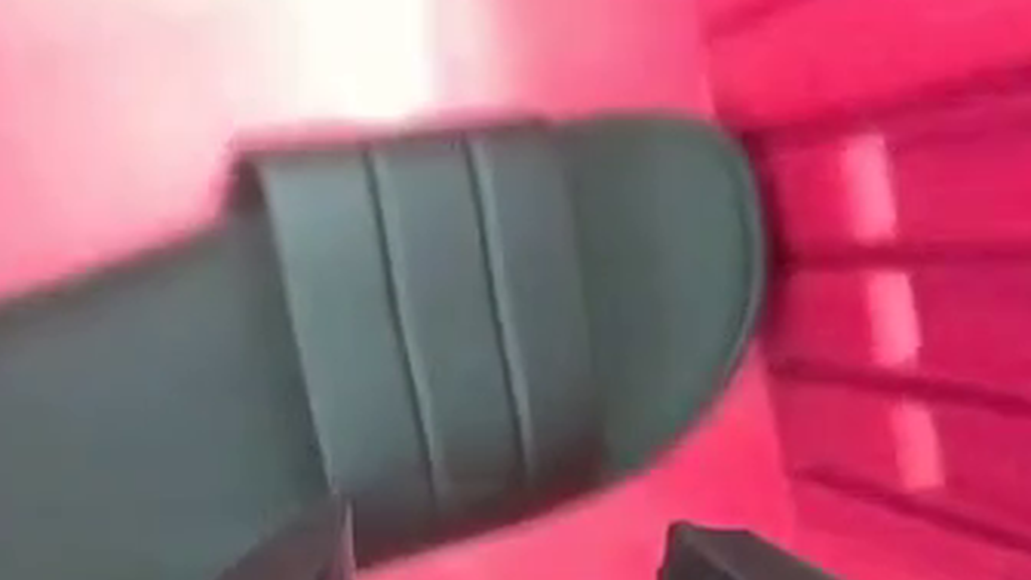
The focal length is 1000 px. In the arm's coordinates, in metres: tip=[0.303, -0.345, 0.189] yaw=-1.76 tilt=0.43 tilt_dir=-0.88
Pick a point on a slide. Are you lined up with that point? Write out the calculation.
Slide: at (253, 391)
Going straight down, the gripper lands at: (283, 419)
Error right in the image ≈ -0.008 m
Error up in the image ≈ 0.008 m
Image right, in the arm's axes = (cos(yaw), sin(yaw)) = (cos(-1.76), sin(-1.76)) = (-0.188, -0.982)
Image up, in the arm's axes = (-sin(yaw), cos(yaw)) = (0.982, -0.188)
Move = error right × image right + error up × image up = -0.008 × (-0.188, -0.982) + 0.008 × (0.982, -0.188) = (0.009, 0.006) m
Target = tip + move = (0.303, -0.345) + (0.009, 0.006) = (0.312, -0.339) m
Distance to move = √(0.009² + 0.006²) = 0.011 m
Lined up (within 0.02 m)? 0.011 < 0.02, so yes
